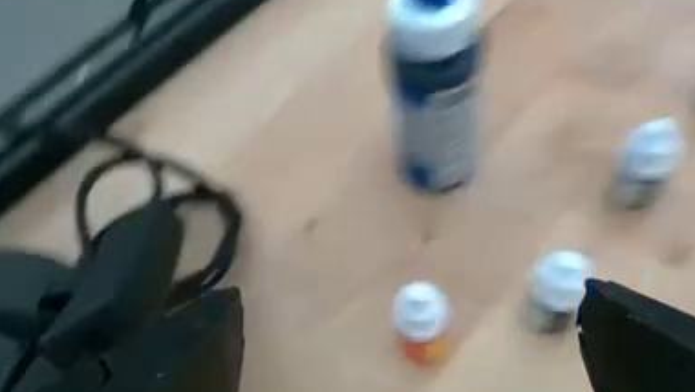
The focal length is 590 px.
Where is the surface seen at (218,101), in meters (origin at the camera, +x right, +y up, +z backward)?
(-0.067, 0.049, -0.307)

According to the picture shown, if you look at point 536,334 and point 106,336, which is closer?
point 106,336

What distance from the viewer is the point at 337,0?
334 mm

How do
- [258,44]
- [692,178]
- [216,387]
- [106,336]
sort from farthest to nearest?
[258,44], [692,178], [106,336], [216,387]

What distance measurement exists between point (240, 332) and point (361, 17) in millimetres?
254

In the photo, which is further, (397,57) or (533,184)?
(533,184)

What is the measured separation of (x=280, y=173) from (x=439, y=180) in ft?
0.25

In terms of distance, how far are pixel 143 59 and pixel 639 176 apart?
0.24 meters

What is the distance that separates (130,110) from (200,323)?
250mm

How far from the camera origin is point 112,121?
0.31m

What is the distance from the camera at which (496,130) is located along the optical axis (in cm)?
27.5

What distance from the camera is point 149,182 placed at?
0.934 ft

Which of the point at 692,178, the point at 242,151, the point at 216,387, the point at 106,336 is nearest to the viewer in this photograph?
the point at 216,387

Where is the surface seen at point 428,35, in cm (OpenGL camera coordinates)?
(2.6, 5.1, -19.0)

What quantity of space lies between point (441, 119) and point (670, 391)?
15.1 centimetres

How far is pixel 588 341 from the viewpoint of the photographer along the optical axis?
0.10 metres

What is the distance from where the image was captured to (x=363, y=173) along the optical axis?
0.27 metres

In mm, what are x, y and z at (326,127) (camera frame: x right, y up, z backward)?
(-10, 33, -289)

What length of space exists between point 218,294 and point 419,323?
0.11 meters

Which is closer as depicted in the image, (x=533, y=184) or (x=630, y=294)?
(x=630, y=294)

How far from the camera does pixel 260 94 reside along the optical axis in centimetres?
30.6

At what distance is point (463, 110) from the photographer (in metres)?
0.22

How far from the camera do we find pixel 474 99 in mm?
223
